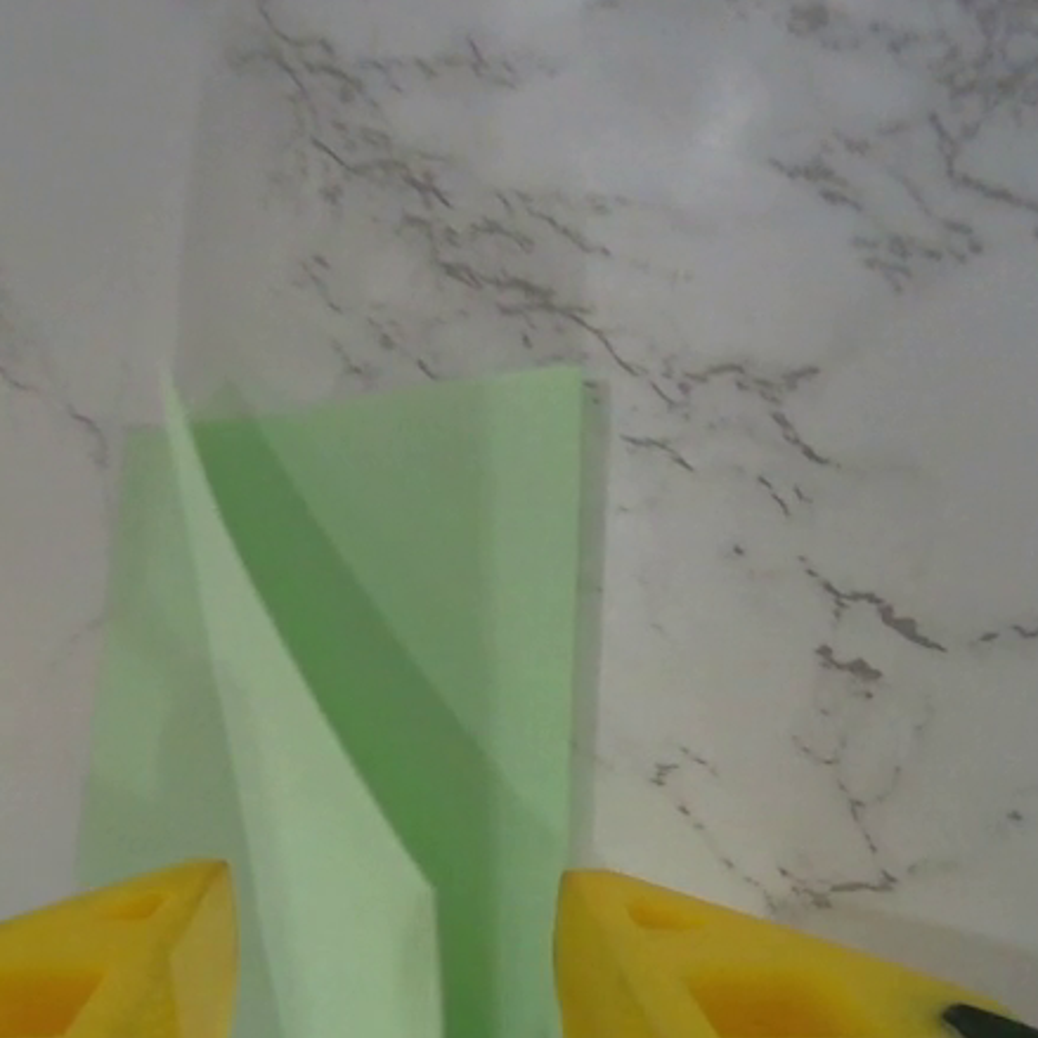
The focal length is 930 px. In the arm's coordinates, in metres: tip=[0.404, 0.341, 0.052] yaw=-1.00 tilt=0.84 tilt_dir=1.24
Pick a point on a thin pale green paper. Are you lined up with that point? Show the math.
Thin pale green paper: pixel (405, 528)
Spot straight below the gripper: (542, 876)
Error right in the image ~ -0.021 m
Error up in the image ~ 0.048 m
Image right, in the arm's axes = (cos(yaw), sin(yaw)) = (cos(-1.00), sin(-1.00)) = (0.540, -0.841)
Image up, in the arm's axes = (-sin(yaw), cos(yaw)) = (0.841, 0.540)
Move = error right * image right + error up * image up = -0.021 * (0.540, -0.841) + 0.048 * (0.841, 0.540) = (0.029, 0.044) m
Goal = tip + move = (0.404, 0.341) + (0.029, 0.044) = (0.433, 0.385) m
Distance to move = sqrt(0.029**2 + 0.044**2) = 0.053 m
Lined up (within 0.02 m)? 0.053 >= 0.02, so no
